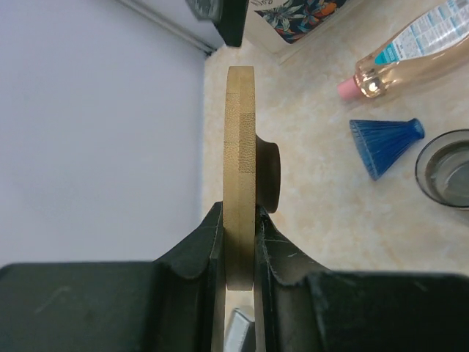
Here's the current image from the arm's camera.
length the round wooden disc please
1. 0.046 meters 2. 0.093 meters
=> 2.
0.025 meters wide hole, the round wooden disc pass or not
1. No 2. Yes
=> 2.
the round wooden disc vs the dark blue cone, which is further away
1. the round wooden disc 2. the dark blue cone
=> 2.
